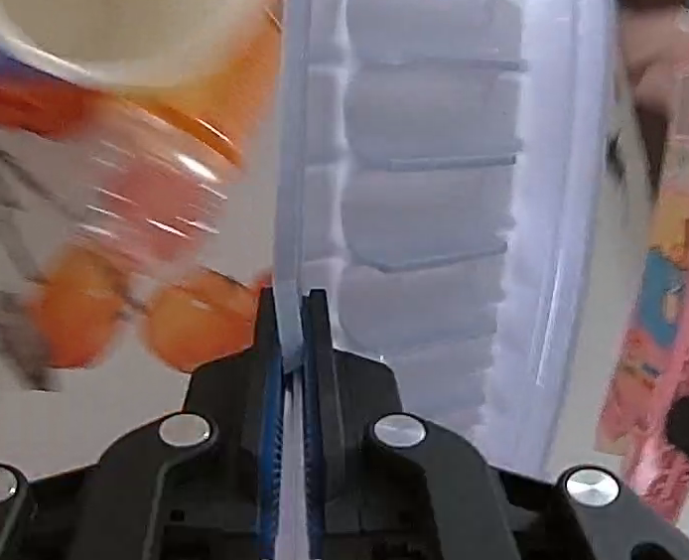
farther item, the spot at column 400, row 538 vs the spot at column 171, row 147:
the spot at column 171, row 147
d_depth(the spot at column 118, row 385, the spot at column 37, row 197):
33 millimetres
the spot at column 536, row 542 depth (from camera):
77 millimetres
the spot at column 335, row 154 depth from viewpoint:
136 millimetres
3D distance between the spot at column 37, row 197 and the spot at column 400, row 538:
203 millimetres
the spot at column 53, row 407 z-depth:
232 millimetres
